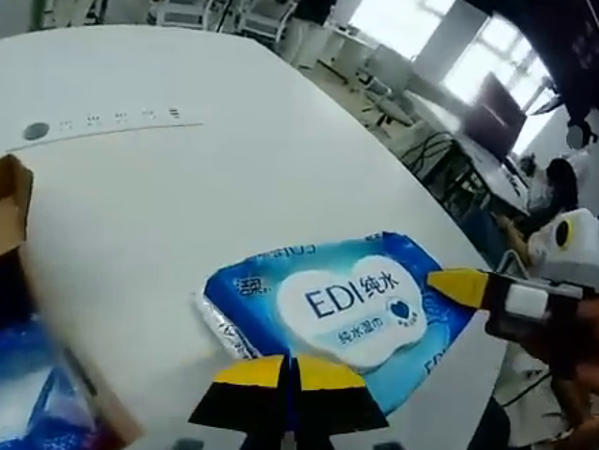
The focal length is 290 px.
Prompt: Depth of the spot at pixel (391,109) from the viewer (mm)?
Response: 2380 millimetres

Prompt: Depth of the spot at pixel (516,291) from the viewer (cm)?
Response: 15.0 centimetres

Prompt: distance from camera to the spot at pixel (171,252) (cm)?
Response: 24.3 centimetres

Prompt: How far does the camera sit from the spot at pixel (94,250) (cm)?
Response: 20.3 centimetres

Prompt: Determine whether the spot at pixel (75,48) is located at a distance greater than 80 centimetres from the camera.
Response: no

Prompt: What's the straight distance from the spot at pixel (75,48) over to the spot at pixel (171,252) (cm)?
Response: 58.6 centimetres

